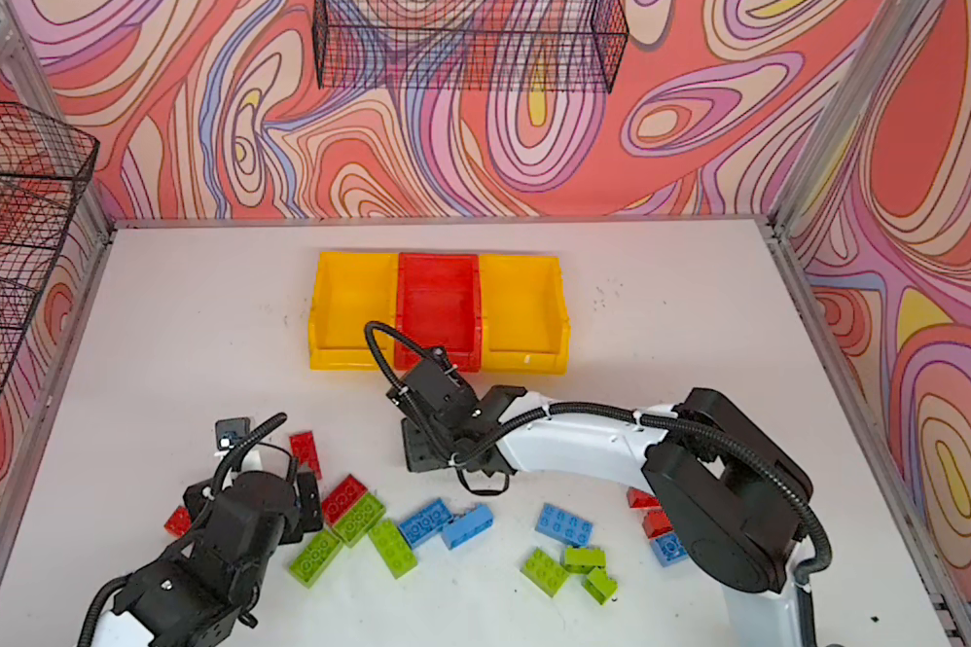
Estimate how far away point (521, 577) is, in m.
0.857
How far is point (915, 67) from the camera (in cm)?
97.9
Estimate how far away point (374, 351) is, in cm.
76.5
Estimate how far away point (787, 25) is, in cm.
102.3
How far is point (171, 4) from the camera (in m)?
0.994
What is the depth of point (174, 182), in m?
1.221
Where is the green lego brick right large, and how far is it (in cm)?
(550, 574), 84.0 cm
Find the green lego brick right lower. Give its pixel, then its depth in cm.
(602, 587), 82.5 cm
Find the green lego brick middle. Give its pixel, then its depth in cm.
(397, 555), 85.9 cm
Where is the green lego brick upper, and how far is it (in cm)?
(361, 516), 88.3 cm
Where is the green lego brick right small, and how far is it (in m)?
(590, 559), 0.851 m
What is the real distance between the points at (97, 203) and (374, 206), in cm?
47.5
